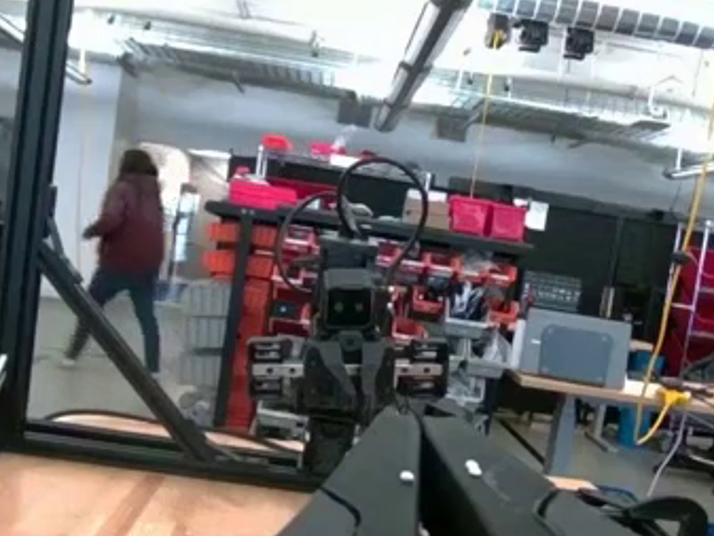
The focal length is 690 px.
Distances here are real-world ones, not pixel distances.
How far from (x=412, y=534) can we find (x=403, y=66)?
492.9 centimetres

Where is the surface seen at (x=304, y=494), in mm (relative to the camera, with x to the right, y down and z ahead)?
(-59, 254, 753)

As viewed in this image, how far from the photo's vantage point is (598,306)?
3996 millimetres

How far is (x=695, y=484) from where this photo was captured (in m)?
3.488

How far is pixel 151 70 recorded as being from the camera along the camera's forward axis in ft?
16.547

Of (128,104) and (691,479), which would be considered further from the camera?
(128,104)

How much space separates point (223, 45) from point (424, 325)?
328.7cm

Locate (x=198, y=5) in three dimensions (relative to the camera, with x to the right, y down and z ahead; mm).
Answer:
(-1048, -1727, 4619)

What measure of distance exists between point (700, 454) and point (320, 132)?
3.215 metres

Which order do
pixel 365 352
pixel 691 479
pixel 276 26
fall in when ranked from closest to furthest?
pixel 365 352
pixel 691 479
pixel 276 26

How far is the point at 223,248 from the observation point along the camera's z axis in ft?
9.385

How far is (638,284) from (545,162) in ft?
4.515

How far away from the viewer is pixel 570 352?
7.687ft

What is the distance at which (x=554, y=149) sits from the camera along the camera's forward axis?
500.0 cm

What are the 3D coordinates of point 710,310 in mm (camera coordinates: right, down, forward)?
(1837, 223, 3551)

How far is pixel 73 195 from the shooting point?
484.9cm

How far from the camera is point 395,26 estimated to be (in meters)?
4.540

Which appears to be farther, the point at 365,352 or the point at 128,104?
the point at 128,104

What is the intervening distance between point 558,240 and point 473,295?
1.867 m

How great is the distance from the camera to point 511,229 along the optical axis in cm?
249.3

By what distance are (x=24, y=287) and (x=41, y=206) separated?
0.088 m

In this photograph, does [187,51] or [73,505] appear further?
[187,51]

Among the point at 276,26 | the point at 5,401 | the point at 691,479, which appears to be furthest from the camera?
the point at 276,26
